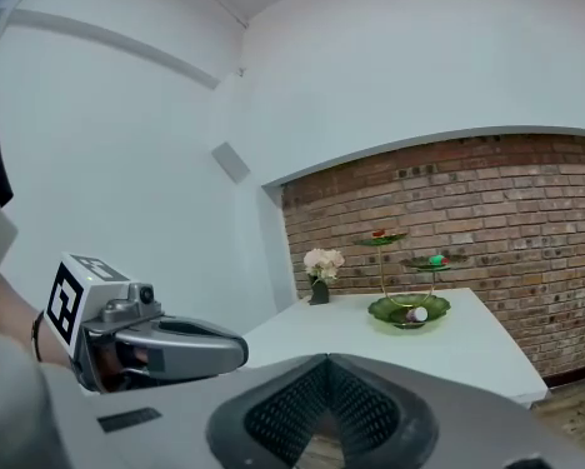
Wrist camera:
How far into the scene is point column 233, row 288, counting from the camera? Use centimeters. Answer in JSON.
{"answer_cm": 98.5}
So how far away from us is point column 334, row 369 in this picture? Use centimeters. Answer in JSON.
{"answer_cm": 8.8}
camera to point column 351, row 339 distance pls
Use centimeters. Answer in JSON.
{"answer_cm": 45.2}
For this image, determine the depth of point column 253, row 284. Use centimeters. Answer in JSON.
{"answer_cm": 108.5}
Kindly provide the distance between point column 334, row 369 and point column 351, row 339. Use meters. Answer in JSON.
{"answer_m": 0.443}
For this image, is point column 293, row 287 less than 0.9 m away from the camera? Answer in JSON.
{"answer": false}
